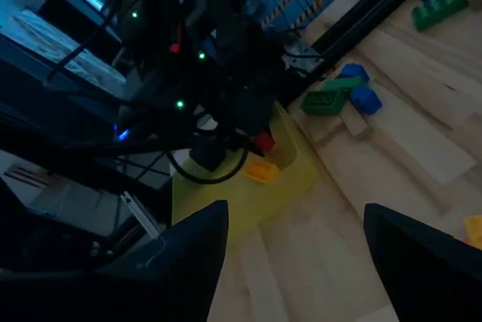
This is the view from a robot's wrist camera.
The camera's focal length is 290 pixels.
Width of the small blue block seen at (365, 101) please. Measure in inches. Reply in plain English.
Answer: The span of the small blue block seen at (365, 101) from edge to edge is 1.8 in.
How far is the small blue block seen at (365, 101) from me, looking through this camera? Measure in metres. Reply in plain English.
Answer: The camera is separated from the small blue block seen at (365, 101) by 0.404 m.
